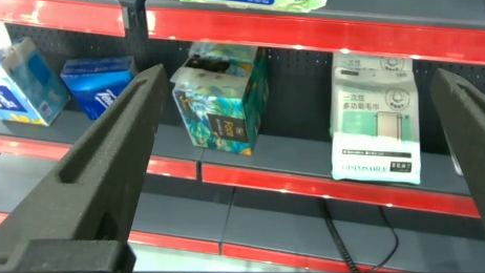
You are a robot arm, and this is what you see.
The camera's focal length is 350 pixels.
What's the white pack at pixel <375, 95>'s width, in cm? Around 16 centimeters across.
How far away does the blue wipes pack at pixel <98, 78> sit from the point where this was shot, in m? It's 0.68 meters away.
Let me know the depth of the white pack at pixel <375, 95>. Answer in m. I'd estimate 0.69 meters.
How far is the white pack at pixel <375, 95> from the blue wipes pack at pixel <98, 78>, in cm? 55 centimeters or so.
